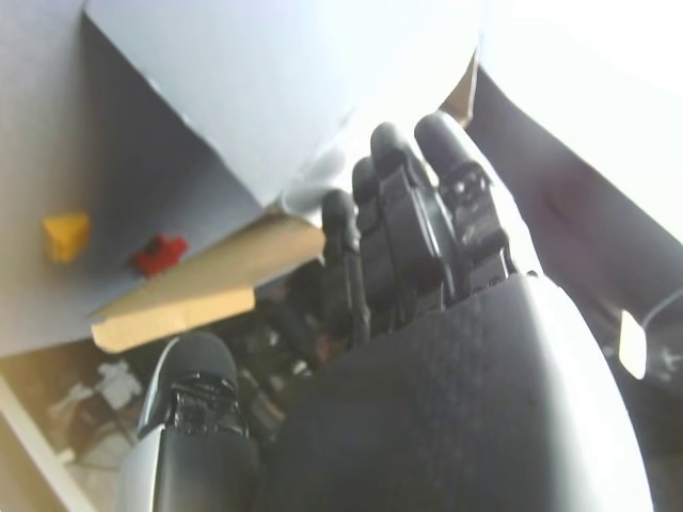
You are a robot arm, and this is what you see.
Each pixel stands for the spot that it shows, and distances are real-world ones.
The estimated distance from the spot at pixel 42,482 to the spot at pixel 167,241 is 16 in.
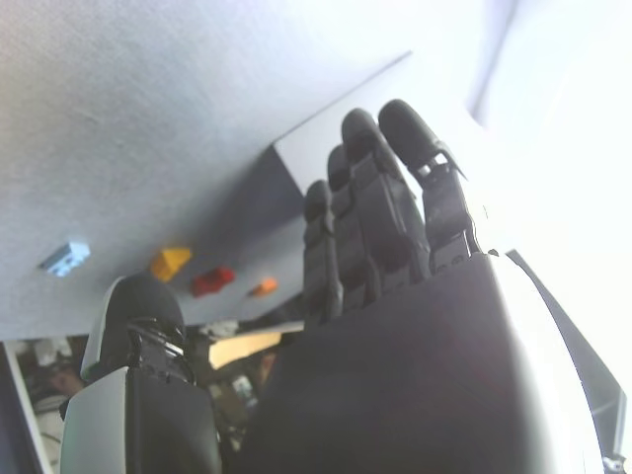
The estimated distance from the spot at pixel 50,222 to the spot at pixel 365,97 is 10 in.
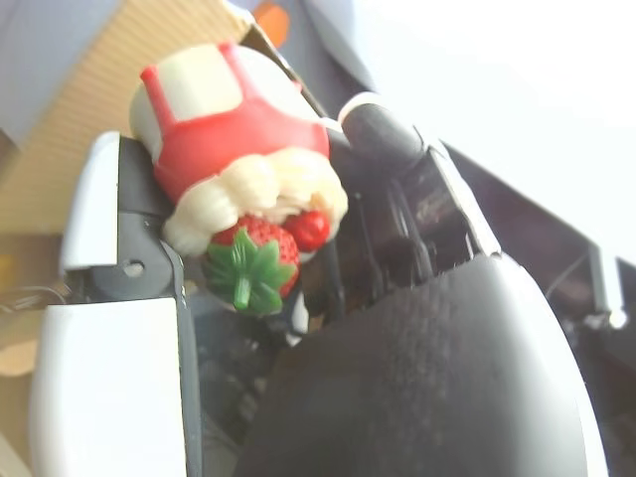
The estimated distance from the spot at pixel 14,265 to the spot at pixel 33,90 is 9 in.
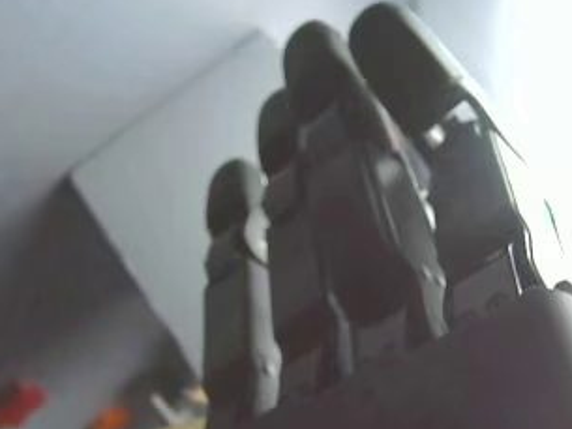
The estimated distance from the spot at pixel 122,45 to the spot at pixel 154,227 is 4 in.
